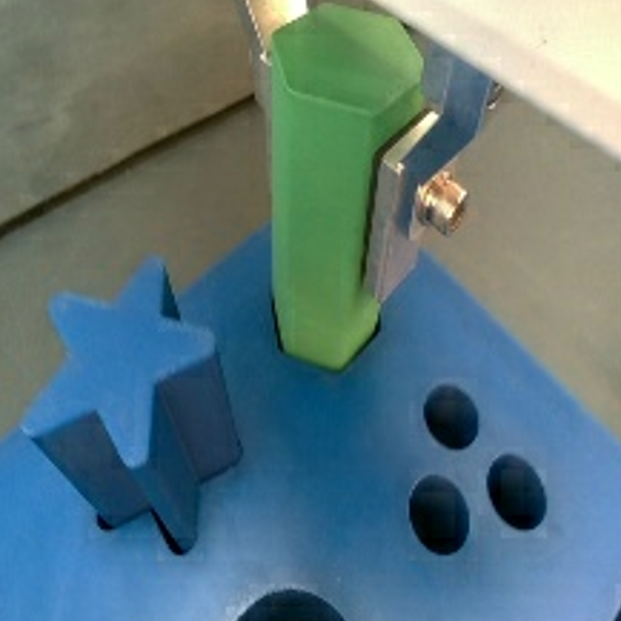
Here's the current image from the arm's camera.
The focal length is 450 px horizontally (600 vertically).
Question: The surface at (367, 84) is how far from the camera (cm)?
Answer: 11.1 cm

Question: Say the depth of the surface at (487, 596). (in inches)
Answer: 5.1 in

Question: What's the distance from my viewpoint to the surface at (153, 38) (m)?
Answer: 0.276 m

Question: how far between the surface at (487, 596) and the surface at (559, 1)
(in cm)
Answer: 11.7 cm

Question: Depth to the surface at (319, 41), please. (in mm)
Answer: 119 mm

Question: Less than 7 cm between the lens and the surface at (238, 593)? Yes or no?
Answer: no

